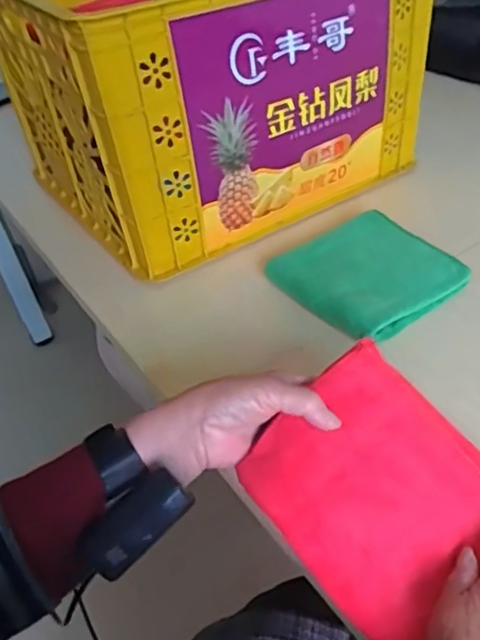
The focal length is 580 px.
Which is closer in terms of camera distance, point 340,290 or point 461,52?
point 340,290

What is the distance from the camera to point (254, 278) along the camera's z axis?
0.683 meters

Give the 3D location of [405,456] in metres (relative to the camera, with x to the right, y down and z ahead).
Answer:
(0.122, 0.101, 0.415)

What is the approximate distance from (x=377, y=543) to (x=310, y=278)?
33.5 centimetres

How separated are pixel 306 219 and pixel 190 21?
30.6cm

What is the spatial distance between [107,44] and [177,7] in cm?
7.7

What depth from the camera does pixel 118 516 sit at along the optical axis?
373 mm

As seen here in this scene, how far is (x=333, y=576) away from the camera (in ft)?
1.231

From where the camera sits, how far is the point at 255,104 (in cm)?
65.3

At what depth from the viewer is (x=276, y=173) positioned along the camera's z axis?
0.719 m

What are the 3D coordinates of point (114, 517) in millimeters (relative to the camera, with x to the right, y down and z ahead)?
(-77, 123, 375)

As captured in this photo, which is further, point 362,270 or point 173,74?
point 362,270

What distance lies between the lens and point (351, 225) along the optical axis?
2.304 ft

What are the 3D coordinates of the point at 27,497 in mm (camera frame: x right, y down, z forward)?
(-137, 116, 402)

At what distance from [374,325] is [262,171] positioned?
0.825 ft

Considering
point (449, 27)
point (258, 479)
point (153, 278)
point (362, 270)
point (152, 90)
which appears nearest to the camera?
point (258, 479)

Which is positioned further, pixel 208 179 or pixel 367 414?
pixel 208 179

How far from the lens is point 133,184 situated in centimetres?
65.2

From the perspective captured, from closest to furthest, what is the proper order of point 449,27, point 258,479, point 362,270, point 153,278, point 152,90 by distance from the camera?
1. point 258,479
2. point 152,90
3. point 362,270
4. point 153,278
5. point 449,27

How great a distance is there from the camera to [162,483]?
0.377 meters

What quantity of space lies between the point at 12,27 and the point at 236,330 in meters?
0.474

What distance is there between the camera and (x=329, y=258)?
66.8 centimetres

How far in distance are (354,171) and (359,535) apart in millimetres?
563
